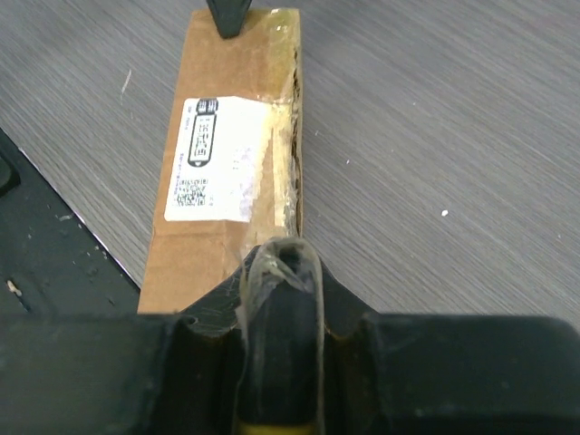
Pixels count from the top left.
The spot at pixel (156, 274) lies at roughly 6.7in from the camera.
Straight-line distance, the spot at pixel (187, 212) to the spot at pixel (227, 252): 1.2in.
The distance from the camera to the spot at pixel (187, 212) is 7.1in.
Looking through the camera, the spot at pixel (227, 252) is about 6.7in away.
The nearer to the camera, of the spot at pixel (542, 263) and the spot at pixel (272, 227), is the spot at pixel (272, 227).
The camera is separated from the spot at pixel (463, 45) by 12.2in.
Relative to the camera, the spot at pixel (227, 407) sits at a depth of 2.5in.
